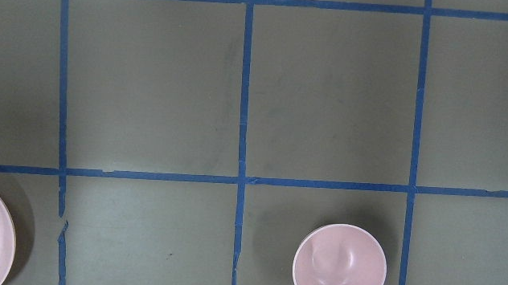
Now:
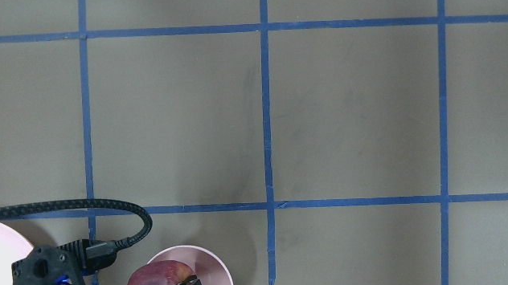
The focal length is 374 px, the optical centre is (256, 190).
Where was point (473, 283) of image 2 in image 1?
[430, 273]
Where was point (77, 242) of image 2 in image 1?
moved
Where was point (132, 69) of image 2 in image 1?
[113, 30]
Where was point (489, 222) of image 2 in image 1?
[452, 216]
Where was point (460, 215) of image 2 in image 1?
[425, 206]
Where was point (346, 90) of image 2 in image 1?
[327, 72]
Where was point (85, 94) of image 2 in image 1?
[64, 51]
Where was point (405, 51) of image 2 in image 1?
[388, 39]
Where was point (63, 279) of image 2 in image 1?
moved
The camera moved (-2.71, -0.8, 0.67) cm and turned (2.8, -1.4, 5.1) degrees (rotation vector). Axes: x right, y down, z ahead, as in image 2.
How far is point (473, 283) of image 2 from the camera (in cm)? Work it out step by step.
In image 1: (430, 273)
Lens distortion: small
With the camera's turn undone = (430, 273) rotated by (-2.8, 1.4, -5.1) degrees = (451, 277)
Disparity in x = 451 - 473 = -22 px
Pixels from centre = 451 - 256 = 195 px
Depth = (focal length · move right - pixels from centre · move ahead) / disparity = (374 · (-2.71) - 195 · 0.67) / (-22) = (-1013.54 - 130.65) / (-22) = -1144.19 / (-22) = 52.0 cm
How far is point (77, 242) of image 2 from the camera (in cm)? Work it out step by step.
In image 1: it moved, so can't triangulate
Depth by eye ≈ 30.8 cm
